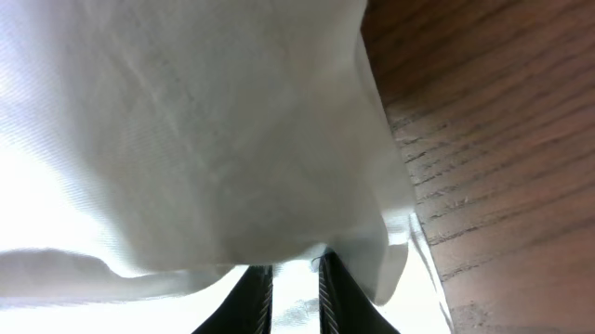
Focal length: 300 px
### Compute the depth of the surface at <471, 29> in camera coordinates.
6.0 cm

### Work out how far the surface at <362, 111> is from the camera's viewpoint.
7.0 cm

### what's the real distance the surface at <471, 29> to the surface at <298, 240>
6.7 cm

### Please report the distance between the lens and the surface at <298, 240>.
8.9 cm

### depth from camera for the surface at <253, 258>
9.4 cm

